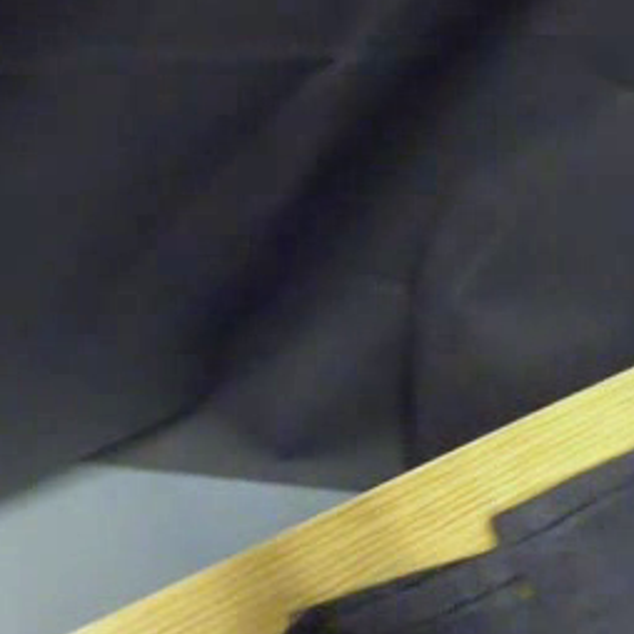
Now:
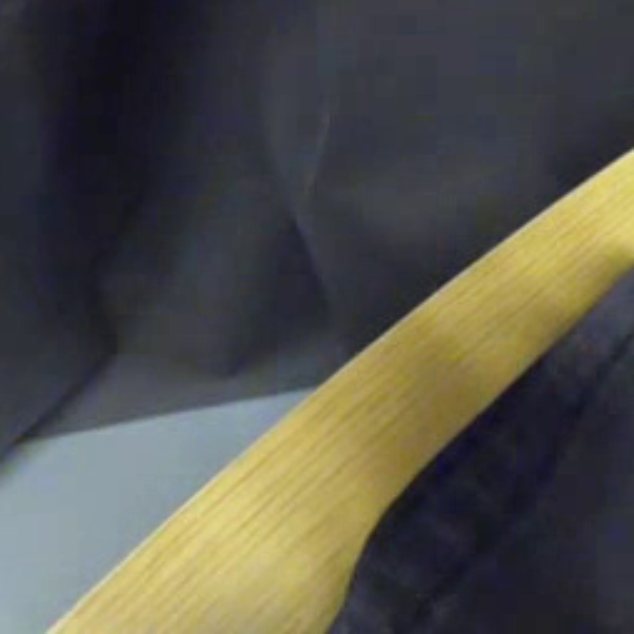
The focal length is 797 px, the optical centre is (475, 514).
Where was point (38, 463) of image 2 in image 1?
[92, 485]
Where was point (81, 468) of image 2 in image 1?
[125, 504]
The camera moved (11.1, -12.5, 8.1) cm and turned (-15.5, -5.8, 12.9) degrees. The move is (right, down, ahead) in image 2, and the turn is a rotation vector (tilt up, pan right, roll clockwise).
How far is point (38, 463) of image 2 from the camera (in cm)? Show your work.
Match in image 1: (92, 485)
Lens distortion: too large to triangulate
Depth by eye: about 90.4 cm
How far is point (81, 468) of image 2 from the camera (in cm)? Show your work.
Match in image 1: (125, 504)
Lens distortion: too large to triangulate
Depth by eye: about 91.9 cm
